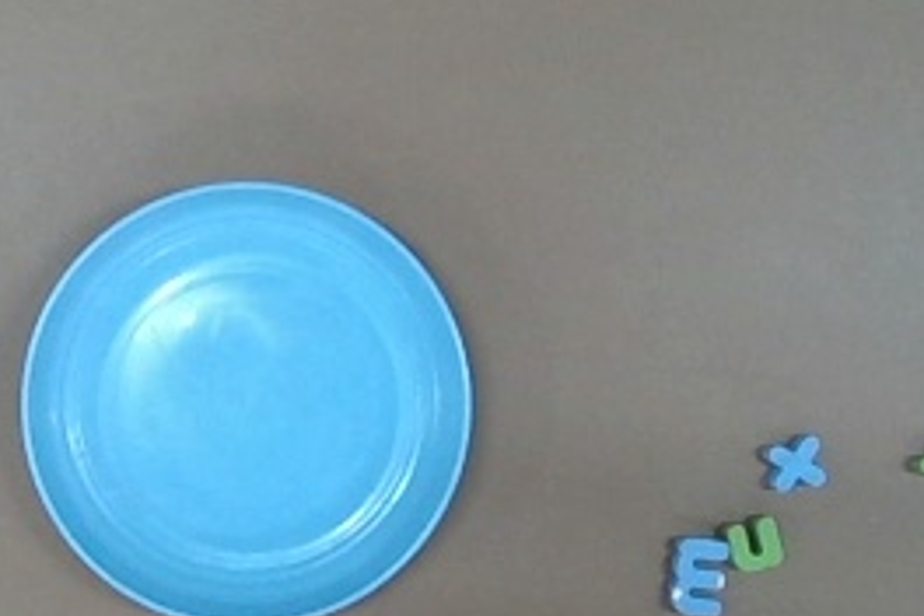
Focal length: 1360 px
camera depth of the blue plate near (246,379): 62.2 centimeters
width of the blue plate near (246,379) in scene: 19.8 centimeters
